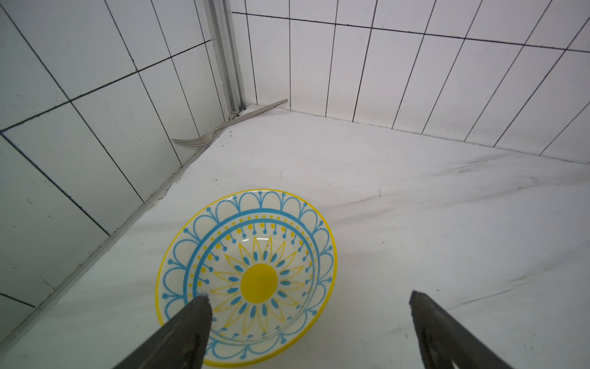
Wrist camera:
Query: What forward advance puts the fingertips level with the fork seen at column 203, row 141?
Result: around 280 mm
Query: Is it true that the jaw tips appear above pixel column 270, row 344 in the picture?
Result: yes
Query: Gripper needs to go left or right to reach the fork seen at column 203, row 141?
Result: left
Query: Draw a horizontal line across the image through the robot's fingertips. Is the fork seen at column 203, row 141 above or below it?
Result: above
